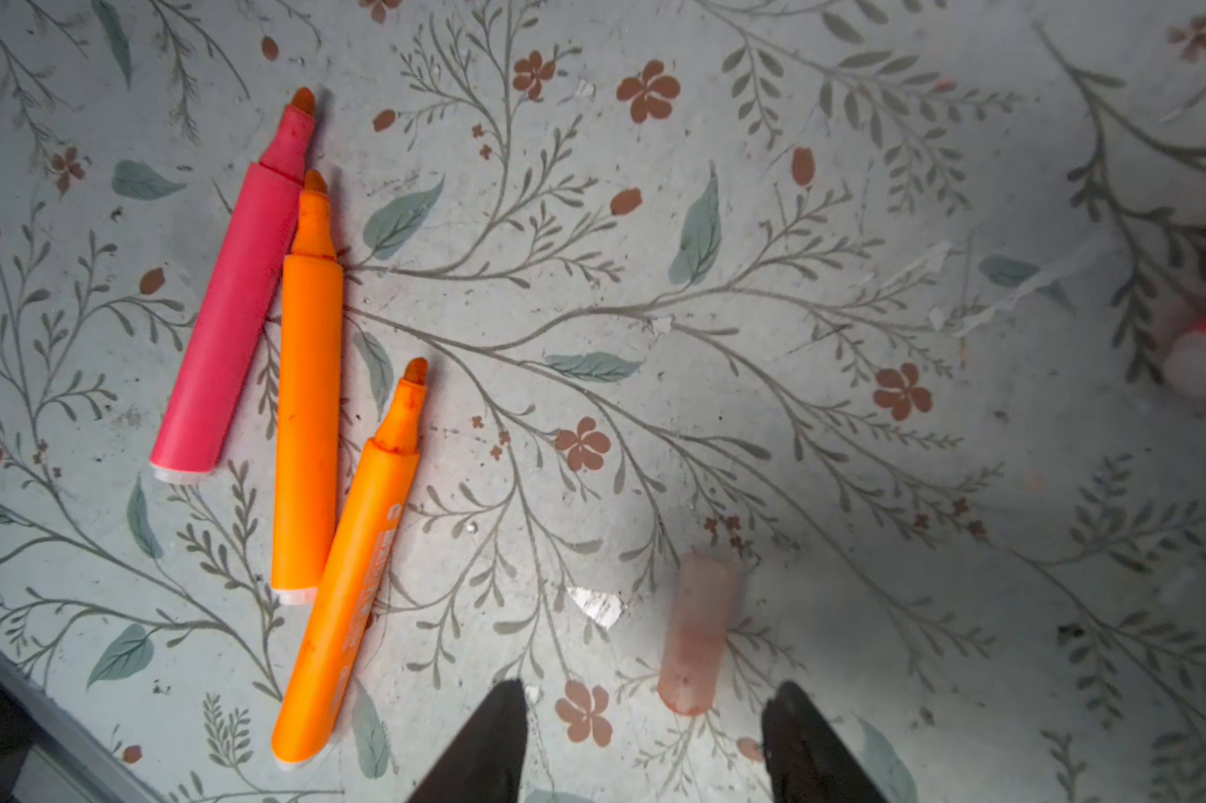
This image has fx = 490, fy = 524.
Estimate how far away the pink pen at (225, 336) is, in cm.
14.4
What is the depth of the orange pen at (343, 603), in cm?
14.0
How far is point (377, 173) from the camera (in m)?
0.155
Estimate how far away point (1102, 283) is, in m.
0.121
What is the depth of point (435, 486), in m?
0.153
